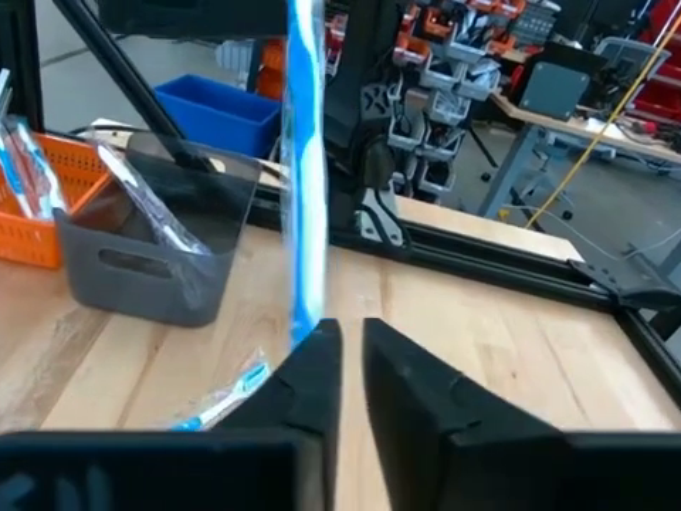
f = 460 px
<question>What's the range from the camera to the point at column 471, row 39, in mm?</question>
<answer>1916 mm</answer>
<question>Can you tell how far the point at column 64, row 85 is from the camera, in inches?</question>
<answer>105.2 in</answer>
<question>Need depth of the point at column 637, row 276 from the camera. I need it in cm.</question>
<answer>277.1 cm</answer>
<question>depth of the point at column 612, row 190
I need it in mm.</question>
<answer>4037 mm</answer>
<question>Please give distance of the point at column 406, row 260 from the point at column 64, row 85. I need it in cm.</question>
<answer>295.4 cm</answer>
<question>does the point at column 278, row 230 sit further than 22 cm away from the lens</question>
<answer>yes</answer>
